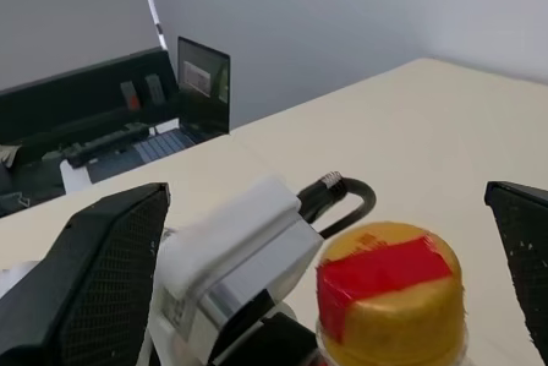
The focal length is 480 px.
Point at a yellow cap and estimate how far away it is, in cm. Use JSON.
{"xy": [390, 280], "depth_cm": 8.9}
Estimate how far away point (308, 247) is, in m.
0.138
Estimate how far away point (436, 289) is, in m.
0.089
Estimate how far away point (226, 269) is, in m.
0.129
